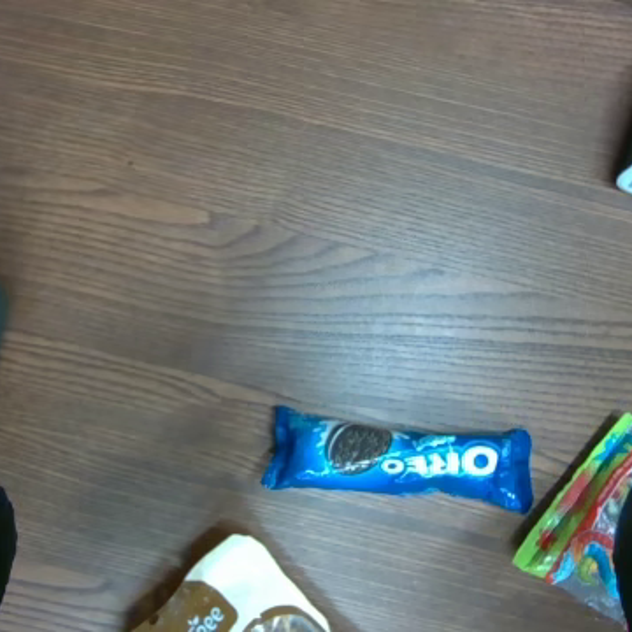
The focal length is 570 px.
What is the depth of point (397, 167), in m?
0.451
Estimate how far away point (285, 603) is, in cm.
40.4
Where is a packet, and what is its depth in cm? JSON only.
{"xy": [332, 455], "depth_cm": 39.6}
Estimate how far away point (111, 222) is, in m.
0.436
